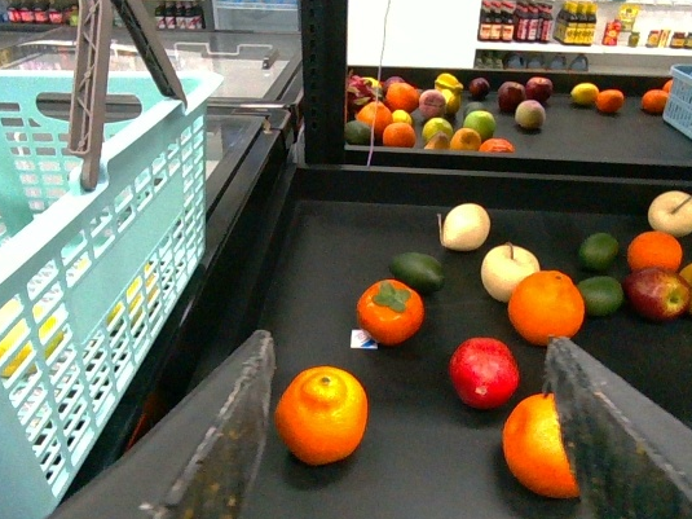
If you faced the camera, which of your ears, left or right, would be farther from the lemon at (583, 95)? Answer in JSON.
Answer:
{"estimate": "right"}
If they were matching objects, which would take up fewer pixels in this wrist-camera shot, the red fruit at (483, 363) or the lemon? Answer in JSON.
Answer:
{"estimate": "the lemon"}
If the robot shifts sideways to the camera's right, does it go away from or toward the red fruit at (483, 363)? Answer in JSON.
Answer:
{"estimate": "toward"}
Rebuilding this photo as paper cutout layers, should the lemon be placed behind the red fruit at (483, 363)? Answer in JSON.
Answer:
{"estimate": "yes"}
Swinging the camera left or right: which one points it more at the lemon? Answer in JSON.
Answer:
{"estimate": "right"}
